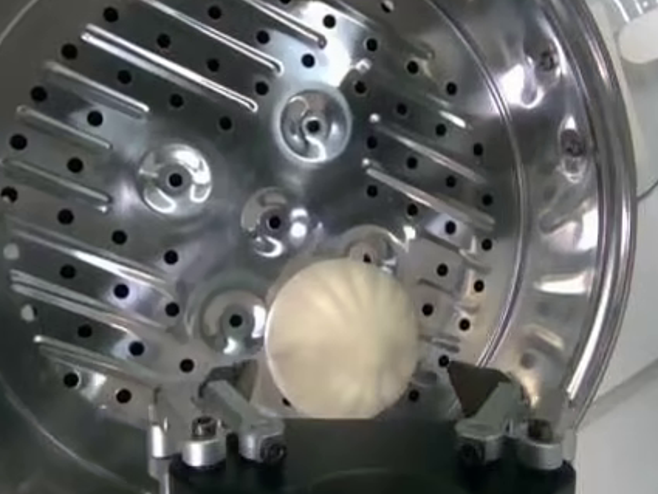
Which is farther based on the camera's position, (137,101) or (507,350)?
(507,350)

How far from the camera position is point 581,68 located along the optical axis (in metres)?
0.22

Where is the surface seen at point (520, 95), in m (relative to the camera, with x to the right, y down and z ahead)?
(0.099, -0.078, 0.261)

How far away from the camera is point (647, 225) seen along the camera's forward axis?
20.30 inches

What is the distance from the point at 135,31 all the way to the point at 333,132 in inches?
4.05

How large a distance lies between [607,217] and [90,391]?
24.9cm

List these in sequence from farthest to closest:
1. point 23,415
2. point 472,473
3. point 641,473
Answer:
point 641,473 > point 23,415 > point 472,473

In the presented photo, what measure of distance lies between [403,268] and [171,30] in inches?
6.45

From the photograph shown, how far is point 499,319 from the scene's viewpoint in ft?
0.93

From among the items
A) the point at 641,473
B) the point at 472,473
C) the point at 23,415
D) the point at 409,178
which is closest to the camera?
the point at 472,473

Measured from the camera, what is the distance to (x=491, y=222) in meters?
0.28

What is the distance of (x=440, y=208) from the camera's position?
0.909 ft

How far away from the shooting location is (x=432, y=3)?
263 mm

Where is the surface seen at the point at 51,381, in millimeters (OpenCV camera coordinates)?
(-123, 60, 224)

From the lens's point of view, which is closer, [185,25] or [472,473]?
[472,473]

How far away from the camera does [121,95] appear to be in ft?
0.76

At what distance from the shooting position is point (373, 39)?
261 millimetres

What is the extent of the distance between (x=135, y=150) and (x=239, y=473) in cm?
15.7

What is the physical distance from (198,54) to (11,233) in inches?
4.58

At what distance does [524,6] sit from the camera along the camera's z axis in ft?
0.75

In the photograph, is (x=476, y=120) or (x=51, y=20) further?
(x=476, y=120)

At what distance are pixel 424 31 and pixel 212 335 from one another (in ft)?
0.62

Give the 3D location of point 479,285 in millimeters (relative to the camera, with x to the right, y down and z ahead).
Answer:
(85, 22, 286)
